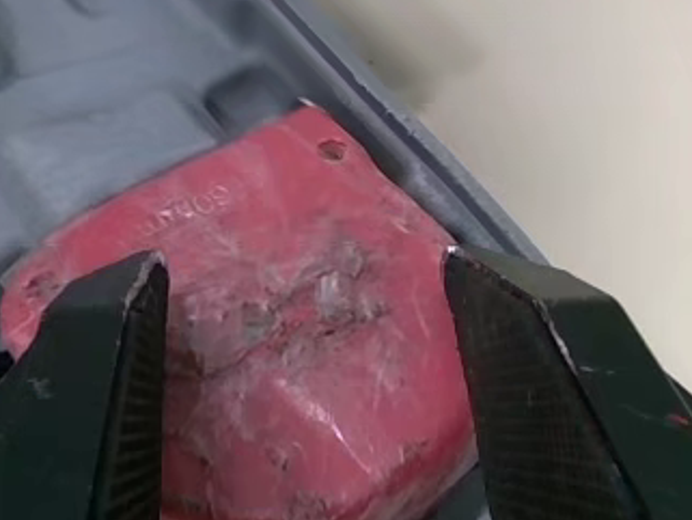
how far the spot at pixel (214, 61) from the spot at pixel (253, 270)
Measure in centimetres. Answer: ~4.5 cm
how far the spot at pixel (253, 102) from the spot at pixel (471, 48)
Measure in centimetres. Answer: ~4.6 cm
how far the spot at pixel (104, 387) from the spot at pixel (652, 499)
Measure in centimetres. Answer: ~4.3 cm
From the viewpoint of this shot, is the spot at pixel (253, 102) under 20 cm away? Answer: yes
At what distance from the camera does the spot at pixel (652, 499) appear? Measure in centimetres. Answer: ~6.3 cm
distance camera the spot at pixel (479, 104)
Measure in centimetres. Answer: ~15.4 cm
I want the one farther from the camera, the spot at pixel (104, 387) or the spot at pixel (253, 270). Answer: the spot at pixel (253, 270)
